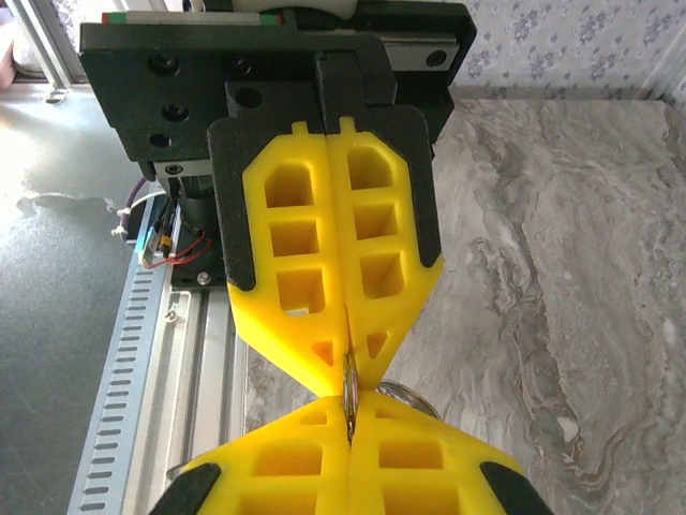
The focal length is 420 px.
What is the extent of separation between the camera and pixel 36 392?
0.367 m

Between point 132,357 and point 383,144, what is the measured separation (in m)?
0.381

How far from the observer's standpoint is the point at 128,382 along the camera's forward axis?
37.8cm

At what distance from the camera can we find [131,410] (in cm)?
36.4

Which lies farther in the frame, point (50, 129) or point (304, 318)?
point (50, 129)

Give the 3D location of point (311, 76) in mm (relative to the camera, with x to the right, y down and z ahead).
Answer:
(-8, -46, 105)

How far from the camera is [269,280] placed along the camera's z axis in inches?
3.55

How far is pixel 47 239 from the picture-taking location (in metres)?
0.465

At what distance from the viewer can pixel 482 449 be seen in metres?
0.067

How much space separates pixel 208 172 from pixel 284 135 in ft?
0.197

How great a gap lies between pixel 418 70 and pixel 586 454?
0.385 meters

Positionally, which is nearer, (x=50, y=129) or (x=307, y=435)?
(x=307, y=435)

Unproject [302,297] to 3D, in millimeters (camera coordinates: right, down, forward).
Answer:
(-10, 10, 102)

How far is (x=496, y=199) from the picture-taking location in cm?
55.3

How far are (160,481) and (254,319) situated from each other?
0.321 metres

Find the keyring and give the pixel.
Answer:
(349, 378)

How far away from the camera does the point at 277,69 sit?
0.101 meters

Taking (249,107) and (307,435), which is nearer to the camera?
(307,435)
